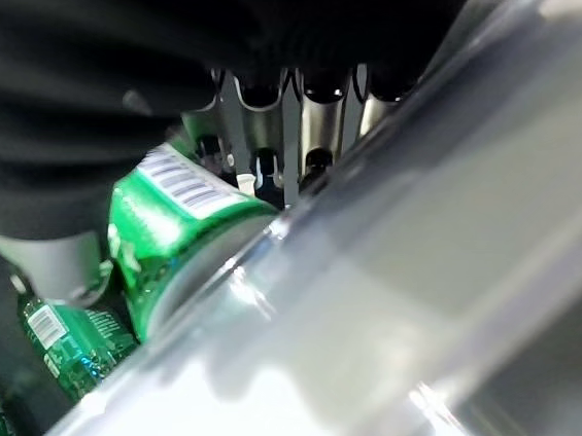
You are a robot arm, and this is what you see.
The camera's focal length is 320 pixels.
Say the depth of point [156, 207]. I need it in meters. Round it. Answer in JSON. Answer: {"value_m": 0.10}
Next, the distance between point [479, 187] and point [294, 380]. I need it in meters. Round it. Answer in JSON. Answer: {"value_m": 0.08}
How far is point [525, 319] away from point [313, 384]? I need it in meters. Round it. Answer in JSON. Answer: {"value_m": 0.10}
How far apart are point [506, 211] and point [156, 207] in real space, point to point? I need it in meters. Round it. Answer in JSON. Answer: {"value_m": 0.10}
